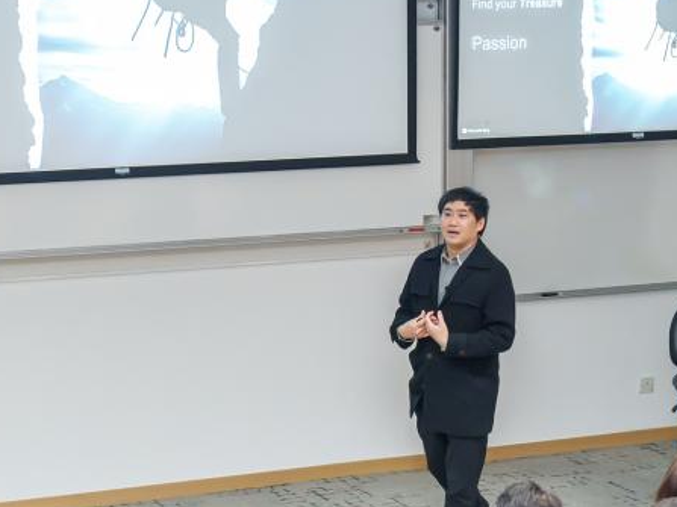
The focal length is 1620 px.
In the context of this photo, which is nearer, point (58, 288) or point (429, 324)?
point (429, 324)

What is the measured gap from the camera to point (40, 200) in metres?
7.28

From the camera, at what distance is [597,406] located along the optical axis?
28.0ft

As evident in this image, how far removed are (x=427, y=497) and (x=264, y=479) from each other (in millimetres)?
818

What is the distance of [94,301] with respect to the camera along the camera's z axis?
7.48m

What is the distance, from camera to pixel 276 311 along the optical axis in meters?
7.83

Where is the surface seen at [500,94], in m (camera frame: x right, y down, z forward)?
(0.80, -0.79, 8.01)

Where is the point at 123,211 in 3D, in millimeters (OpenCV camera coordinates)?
(-983, -193, 7445)

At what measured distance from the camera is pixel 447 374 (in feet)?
20.4

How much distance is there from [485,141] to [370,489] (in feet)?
5.91

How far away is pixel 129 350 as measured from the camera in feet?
24.8

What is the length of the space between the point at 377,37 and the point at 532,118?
904 mm

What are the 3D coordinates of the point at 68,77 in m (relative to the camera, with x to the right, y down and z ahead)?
(-1.20, -0.78, 7.26)

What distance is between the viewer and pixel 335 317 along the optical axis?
7.96 metres

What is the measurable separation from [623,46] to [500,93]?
0.75 meters

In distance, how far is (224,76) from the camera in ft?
24.8

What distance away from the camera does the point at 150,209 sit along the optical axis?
7.49m

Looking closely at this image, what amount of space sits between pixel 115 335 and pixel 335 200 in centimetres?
124

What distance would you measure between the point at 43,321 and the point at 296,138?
1462 millimetres

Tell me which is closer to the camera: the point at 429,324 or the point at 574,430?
the point at 429,324

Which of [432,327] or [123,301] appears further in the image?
[123,301]
